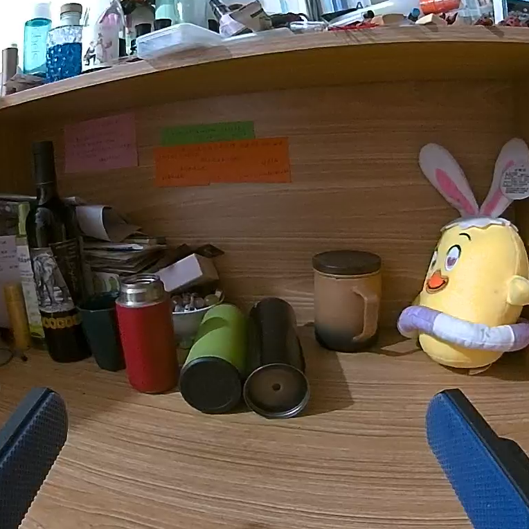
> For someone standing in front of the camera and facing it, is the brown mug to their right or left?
Left
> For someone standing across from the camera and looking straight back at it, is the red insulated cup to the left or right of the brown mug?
Right
